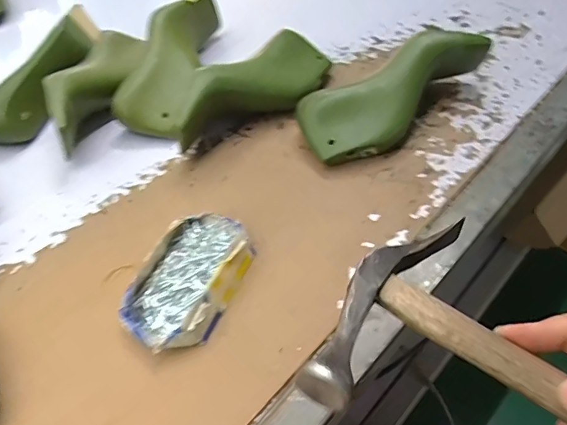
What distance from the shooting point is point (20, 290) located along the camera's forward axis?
471mm

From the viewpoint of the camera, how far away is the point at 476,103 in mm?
545

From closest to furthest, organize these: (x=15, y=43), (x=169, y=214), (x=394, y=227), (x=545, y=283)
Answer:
(x=394, y=227)
(x=169, y=214)
(x=15, y=43)
(x=545, y=283)

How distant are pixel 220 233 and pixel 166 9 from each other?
0.342 m

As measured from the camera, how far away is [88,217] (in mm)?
518

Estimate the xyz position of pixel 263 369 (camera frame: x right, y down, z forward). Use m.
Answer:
(-0.016, 0.128, 0.387)

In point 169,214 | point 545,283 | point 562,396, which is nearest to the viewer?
point 562,396

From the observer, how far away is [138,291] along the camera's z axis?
0.431 m

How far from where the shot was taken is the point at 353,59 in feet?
2.072

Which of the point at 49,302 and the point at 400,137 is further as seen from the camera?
the point at 400,137

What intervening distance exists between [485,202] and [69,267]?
41.2 cm

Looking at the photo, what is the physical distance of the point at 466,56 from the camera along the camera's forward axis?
0.530m

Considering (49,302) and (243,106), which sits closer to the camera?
(49,302)

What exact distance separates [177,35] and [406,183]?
0.357 meters

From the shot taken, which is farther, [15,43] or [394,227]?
[15,43]

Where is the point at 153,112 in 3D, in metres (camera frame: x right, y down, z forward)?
(-0.151, -0.117, 0.566)

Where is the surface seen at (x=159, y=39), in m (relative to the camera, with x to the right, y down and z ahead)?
(-0.153, -0.215, 0.601)

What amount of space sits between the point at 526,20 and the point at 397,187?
14.87 inches

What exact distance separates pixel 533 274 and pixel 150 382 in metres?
1.091

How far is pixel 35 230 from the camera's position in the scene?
51.7cm

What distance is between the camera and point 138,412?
38.5 cm

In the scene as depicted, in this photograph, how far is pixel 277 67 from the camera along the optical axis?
1.814ft

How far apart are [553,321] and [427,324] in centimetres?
6.8
